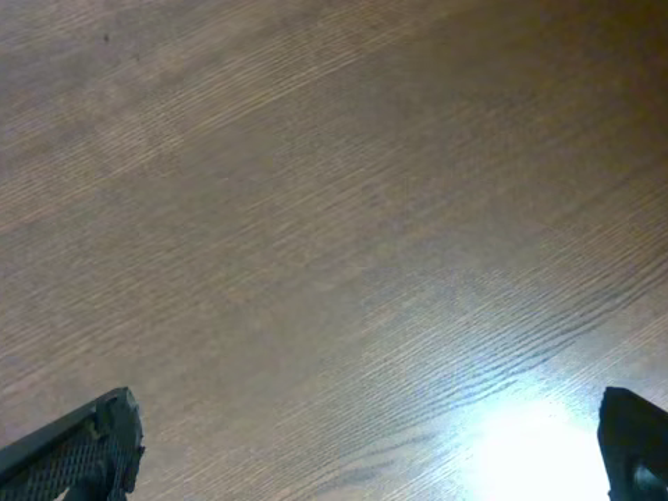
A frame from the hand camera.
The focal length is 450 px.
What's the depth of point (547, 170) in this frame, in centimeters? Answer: It's roughly 34.5 cm from the lens.
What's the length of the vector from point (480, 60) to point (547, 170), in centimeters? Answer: Approximately 10.1 cm.
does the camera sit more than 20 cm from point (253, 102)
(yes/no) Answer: yes
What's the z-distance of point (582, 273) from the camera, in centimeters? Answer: It's roughly 34.3 cm from the lens.
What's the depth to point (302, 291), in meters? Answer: It's about 0.323 m away.
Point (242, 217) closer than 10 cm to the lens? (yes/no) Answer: no
